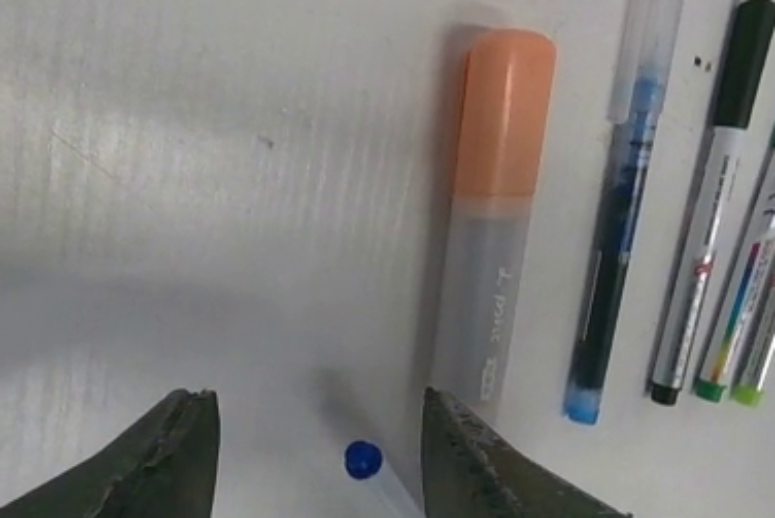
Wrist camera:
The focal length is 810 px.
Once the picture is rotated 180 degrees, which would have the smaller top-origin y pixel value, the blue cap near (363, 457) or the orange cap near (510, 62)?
the blue cap
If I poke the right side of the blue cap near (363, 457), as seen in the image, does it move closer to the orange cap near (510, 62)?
no
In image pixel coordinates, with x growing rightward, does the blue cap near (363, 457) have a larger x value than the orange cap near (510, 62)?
no
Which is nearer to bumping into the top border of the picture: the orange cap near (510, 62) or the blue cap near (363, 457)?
the orange cap
